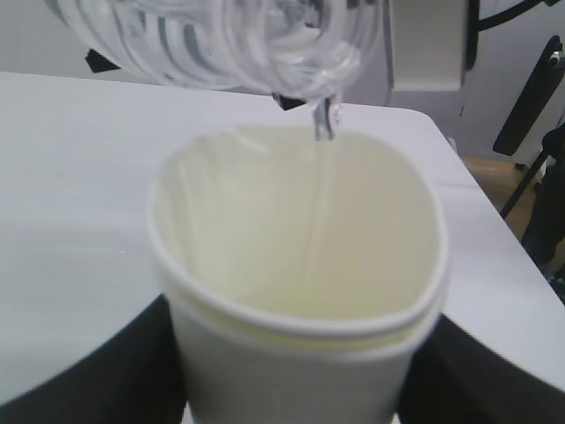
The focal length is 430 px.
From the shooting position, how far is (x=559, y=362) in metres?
0.238

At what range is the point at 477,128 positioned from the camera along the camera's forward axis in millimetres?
1759

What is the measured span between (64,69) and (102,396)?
72.6 cm

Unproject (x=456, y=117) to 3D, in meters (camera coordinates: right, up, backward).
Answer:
(0.695, 0.321, -1.743)

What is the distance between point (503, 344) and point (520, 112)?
1.166m

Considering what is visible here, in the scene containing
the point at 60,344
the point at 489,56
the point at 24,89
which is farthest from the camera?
the point at 489,56

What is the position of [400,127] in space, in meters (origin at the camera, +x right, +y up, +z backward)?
(0.133, 0.079, -0.493)

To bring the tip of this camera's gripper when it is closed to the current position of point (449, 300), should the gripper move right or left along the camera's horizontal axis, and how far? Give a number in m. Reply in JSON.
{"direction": "right", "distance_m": 0.101}

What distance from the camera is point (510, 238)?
33.0 centimetres

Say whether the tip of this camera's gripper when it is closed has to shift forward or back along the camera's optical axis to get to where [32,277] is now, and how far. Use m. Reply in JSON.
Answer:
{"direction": "forward", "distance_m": 0.131}

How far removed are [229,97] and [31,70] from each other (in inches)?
13.70

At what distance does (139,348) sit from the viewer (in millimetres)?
83

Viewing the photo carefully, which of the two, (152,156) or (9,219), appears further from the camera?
(152,156)

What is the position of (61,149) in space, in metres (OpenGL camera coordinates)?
(-0.189, 0.041, -0.374)

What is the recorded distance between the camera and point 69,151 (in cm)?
37.3

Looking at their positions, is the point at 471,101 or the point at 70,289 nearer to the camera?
the point at 70,289

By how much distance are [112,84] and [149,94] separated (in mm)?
49

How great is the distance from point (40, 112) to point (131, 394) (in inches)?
16.98

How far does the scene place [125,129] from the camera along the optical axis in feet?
1.369

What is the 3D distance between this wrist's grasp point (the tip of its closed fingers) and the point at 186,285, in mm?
29

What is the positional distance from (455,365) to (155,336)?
0.187 feet

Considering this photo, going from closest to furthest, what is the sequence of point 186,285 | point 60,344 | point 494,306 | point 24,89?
point 186,285 → point 60,344 → point 494,306 → point 24,89

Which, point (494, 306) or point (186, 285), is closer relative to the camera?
point (186, 285)

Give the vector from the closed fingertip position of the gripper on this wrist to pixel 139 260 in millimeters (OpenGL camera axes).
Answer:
(-91, -7, -152)

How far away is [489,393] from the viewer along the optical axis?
0.223 ft

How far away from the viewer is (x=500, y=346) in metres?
0.244

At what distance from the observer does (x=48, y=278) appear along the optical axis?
25.2cm
